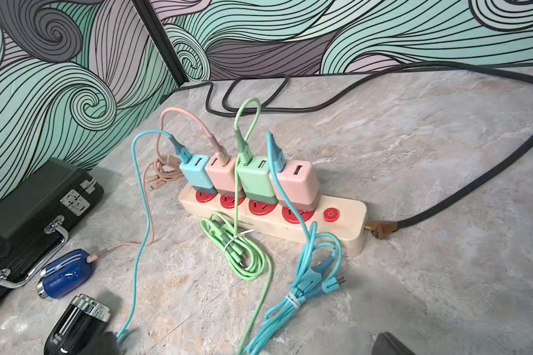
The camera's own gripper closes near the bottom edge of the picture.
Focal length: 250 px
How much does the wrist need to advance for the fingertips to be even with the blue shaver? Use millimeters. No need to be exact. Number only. 219
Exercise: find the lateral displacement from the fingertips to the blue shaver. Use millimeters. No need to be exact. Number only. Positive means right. -251
